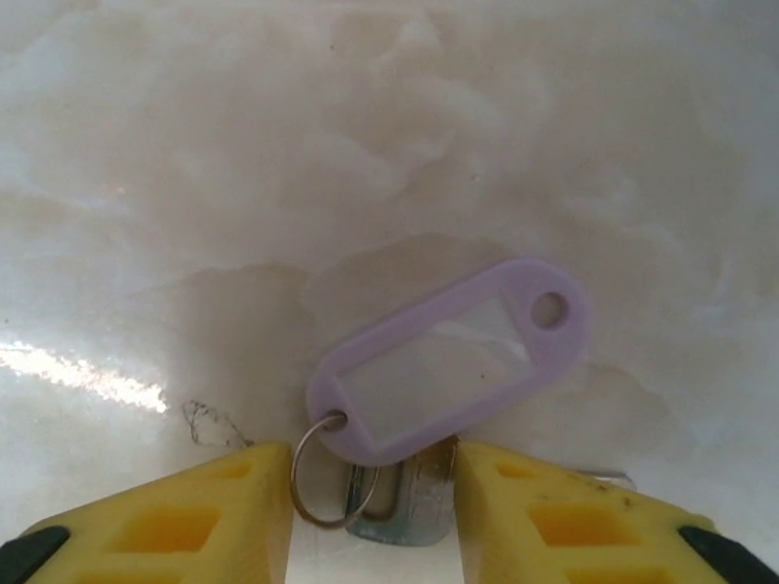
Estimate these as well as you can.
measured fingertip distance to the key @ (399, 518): 14 millimetres
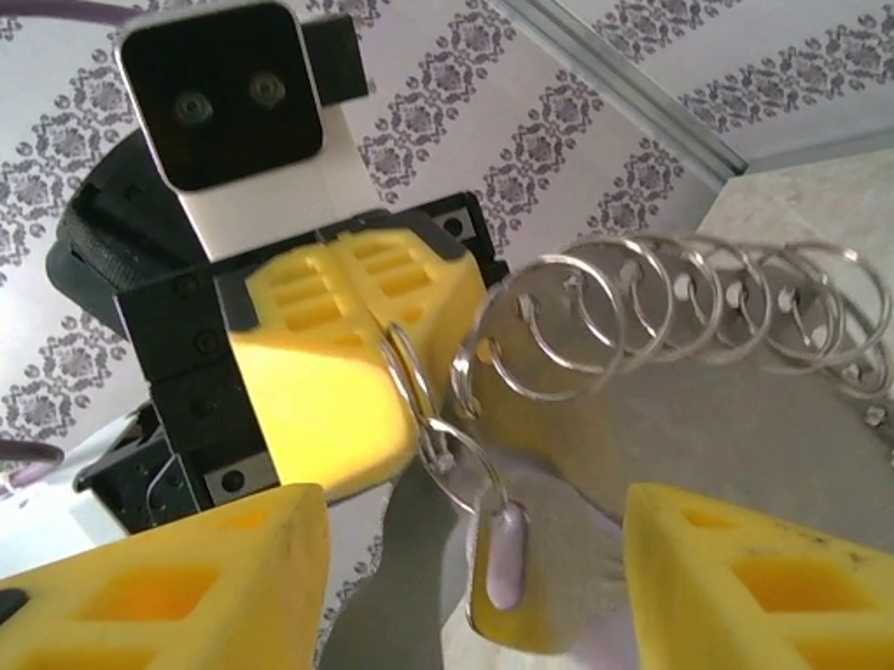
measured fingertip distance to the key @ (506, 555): 20 millimetres
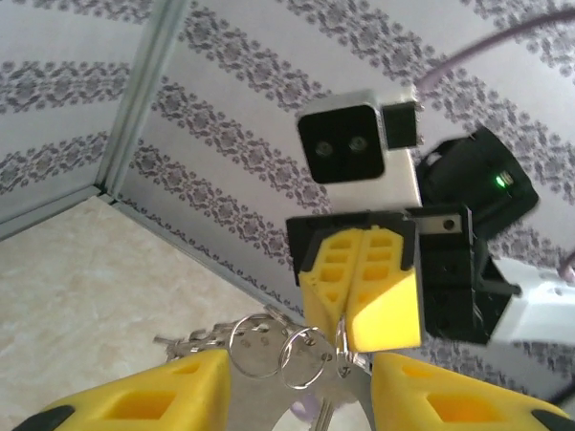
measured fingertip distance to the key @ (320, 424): 64 millimetres
